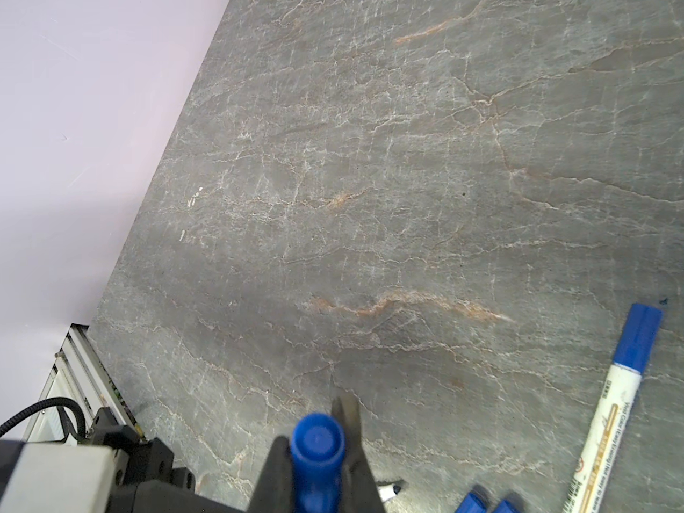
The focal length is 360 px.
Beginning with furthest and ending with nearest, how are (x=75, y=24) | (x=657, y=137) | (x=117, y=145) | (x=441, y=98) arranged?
(x=117, y=145) > (x=75, y=24) > (x=441, y=98) > (x=657, y=137)

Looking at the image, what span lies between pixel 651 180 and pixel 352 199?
21.6 cm

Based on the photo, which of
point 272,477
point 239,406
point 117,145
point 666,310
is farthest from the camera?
point 117,145

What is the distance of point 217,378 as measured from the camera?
0.394 m

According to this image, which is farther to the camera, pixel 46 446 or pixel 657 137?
pixel 657 137

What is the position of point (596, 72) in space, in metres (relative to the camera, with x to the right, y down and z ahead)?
(0.179, -0.122, 0.270)

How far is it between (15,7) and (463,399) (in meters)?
0.693

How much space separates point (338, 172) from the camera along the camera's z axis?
1.234 ft

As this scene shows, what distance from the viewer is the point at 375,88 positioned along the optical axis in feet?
1.242

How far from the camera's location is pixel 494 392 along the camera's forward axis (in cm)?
25.1

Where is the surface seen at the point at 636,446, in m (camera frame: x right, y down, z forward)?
(0.158, 0.096, 0.210)

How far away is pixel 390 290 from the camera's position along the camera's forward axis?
12.22 inches

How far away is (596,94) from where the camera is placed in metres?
0.266

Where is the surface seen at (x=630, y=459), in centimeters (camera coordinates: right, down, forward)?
(15.4, 10.2, 21.0)

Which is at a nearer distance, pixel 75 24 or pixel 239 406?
pixel 239 406

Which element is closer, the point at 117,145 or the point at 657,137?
the point at 657,137

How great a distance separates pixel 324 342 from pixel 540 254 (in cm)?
18.4

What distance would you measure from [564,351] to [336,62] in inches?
14.09

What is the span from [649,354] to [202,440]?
1.267ft

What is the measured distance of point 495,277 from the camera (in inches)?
10.63

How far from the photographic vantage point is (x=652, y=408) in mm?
211

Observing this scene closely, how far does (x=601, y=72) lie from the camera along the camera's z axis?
0.268 m

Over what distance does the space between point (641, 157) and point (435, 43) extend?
0.650 feet
